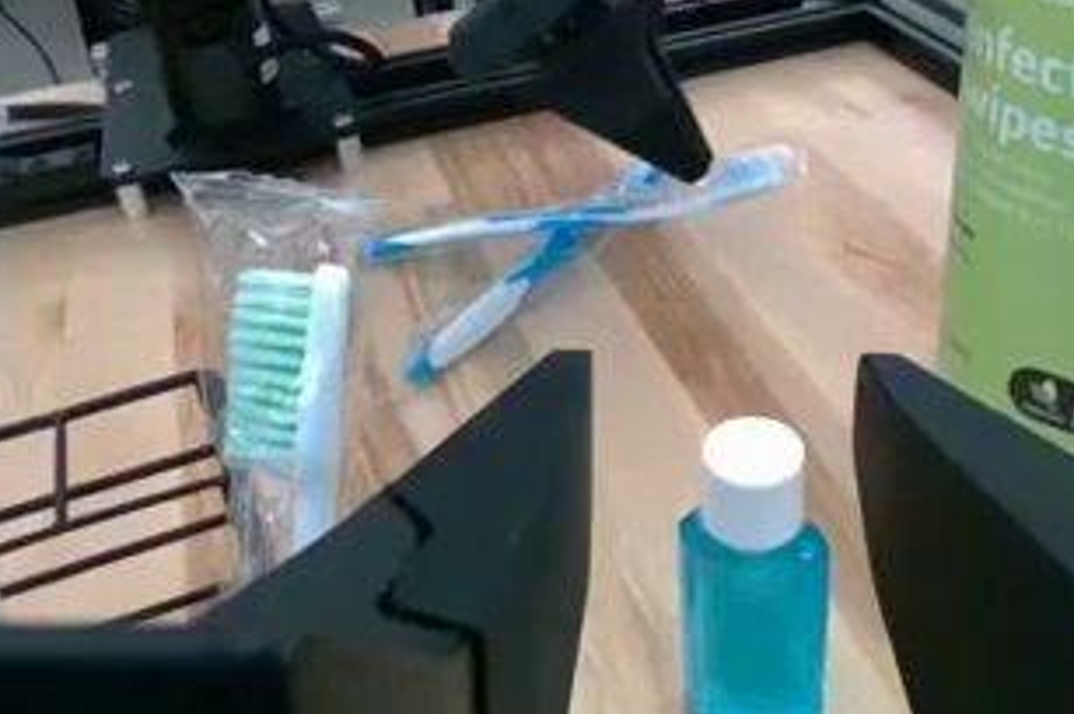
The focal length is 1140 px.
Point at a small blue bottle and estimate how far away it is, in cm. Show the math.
Location: (750, 547)
Opposite edges: (685, 586), (828, 579)
Size in the image = √((828 − 685)² + (586 − 579)²) = 143 px
Physical size ≈ 3.3 cm
Depth = focal length × physical size / size in the image = 1140 × 3.3 / 143 = 26.3 cm
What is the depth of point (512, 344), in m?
0.444
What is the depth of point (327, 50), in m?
0.623
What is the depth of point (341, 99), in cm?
59.1
